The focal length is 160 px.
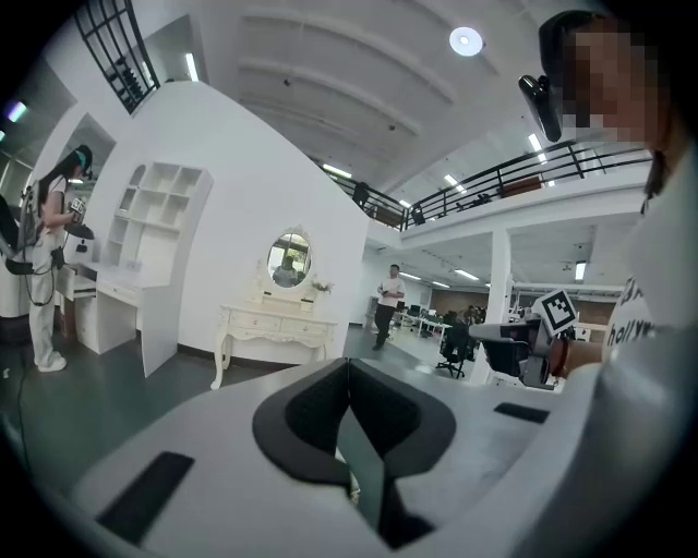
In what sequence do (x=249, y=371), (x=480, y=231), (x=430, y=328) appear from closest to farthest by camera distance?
1. (x=249, y=371)
2. (x=480, y=231)
3. (x=430, y=328)

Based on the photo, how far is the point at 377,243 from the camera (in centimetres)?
429.6

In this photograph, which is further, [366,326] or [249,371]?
[366,326]

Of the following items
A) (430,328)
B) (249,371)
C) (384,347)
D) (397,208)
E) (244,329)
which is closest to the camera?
(244,329)

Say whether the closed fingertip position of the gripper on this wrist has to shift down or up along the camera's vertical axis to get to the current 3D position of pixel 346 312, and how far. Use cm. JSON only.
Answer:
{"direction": "down", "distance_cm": 37.6}

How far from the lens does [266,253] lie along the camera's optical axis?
1712 millimetres

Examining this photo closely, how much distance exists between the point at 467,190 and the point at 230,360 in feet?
15.316

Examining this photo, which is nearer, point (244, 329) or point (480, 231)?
point (244, 329)

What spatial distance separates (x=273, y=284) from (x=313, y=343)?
0.759m

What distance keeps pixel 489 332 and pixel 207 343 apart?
2.317 meters

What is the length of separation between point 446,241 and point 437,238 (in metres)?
0.200

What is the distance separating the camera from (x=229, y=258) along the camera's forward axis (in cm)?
159.8

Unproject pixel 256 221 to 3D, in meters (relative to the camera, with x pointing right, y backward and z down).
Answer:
(-0.988, -1.692, -0.626)

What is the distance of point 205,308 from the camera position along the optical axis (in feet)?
4.944

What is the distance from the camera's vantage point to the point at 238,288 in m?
1.619

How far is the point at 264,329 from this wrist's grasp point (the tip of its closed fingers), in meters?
1.397

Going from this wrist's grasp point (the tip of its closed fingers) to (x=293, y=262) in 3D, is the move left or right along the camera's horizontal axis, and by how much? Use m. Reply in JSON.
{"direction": "left", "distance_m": 0.568}

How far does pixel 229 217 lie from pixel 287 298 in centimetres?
114.5

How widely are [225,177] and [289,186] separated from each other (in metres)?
0.828

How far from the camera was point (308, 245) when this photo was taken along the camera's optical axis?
1847 mm

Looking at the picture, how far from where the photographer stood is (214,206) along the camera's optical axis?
154.0 centimetres

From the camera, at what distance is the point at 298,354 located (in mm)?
1831

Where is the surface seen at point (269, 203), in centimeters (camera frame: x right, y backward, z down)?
(-86.8, -174.3, -86.4)

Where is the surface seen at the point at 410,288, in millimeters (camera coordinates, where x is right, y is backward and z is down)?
(2504, -5972, 428)

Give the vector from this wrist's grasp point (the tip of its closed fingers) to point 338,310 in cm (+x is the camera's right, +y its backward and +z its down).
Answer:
(-7.6, -182.9, 34.2)

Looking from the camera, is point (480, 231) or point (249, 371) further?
point (480, 231)

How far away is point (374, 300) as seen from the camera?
16.898ft
